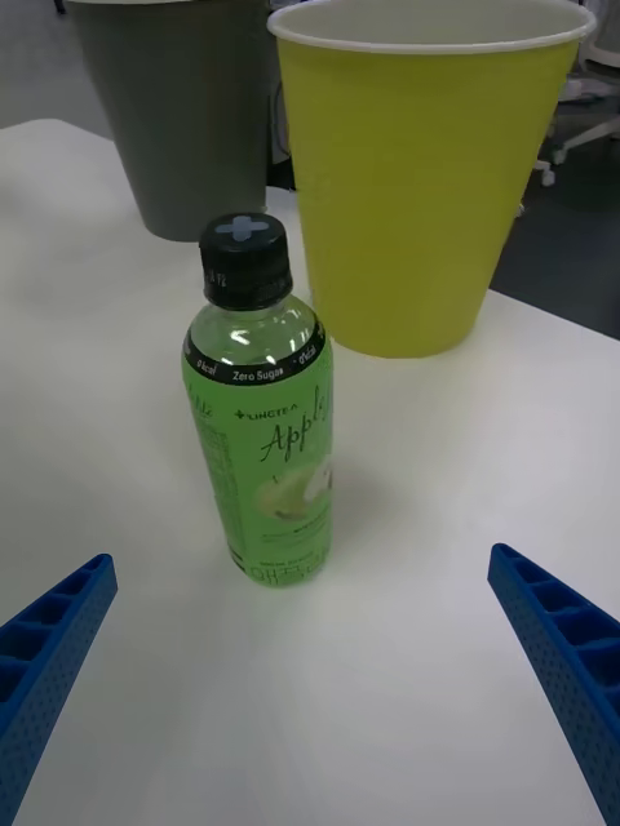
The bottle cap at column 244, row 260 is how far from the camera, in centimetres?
Roughly 16.3 centimetres.

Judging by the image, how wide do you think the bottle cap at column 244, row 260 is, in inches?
Roughly 1.1 inches.

